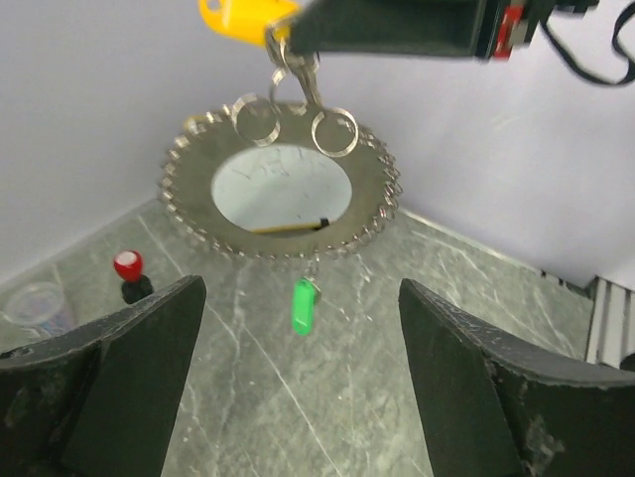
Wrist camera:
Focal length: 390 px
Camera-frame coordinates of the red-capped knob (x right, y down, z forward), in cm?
(-24.0, 2.8, 49.6)
